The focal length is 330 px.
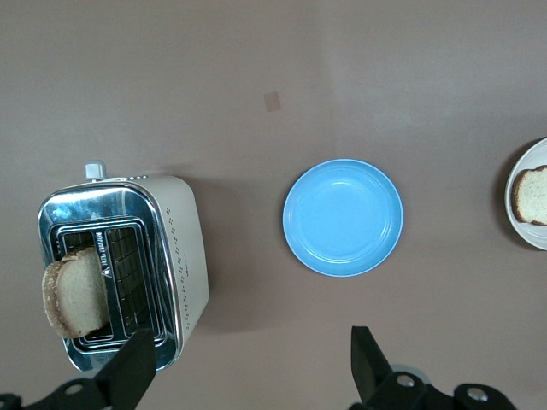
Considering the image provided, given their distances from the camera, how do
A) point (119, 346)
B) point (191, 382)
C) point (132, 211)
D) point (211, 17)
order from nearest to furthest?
1. point (132, 211)
2. point (119, 346)
3. point (211, 17)
4. point (191, 382)

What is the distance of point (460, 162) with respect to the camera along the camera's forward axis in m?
0.556

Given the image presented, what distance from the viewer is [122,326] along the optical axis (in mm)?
412

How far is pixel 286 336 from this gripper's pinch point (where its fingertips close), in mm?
472

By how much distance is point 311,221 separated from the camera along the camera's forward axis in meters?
0.564

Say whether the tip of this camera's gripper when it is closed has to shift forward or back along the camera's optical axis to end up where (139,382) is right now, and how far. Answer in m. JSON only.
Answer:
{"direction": "back", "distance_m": 0.031}

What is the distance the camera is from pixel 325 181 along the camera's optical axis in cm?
55.2

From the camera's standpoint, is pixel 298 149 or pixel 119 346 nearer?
pixel 119 346

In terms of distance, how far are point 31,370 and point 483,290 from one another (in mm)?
845

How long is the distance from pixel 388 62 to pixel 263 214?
1.060 ft

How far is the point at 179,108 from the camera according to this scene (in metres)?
0.548

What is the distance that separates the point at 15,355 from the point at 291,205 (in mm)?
585

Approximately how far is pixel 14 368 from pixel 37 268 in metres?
0.203

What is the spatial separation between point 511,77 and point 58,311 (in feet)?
2.385

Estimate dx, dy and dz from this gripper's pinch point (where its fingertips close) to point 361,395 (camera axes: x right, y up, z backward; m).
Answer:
(0.044, -0.011, 0.036)

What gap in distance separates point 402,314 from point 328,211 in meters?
0.235

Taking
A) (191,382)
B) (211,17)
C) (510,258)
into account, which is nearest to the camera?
(211,17)

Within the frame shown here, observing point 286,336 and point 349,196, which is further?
point 286,336

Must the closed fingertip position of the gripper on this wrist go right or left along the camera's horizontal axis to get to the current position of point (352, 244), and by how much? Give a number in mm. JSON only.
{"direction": "right", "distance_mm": 141}

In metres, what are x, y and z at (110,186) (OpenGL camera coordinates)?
(-0.193, 0.026, -0.385)

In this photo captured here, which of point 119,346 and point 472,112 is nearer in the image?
point 119,346

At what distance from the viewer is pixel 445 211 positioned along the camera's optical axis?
568 millimetres

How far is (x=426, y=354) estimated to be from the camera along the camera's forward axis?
60.5cm

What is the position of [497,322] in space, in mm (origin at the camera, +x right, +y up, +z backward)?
(402, -207, -595)

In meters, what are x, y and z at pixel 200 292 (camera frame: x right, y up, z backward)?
(-0.118, -0.130, -0.513)

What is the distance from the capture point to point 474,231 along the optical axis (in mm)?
572

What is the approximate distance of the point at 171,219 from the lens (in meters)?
0.426
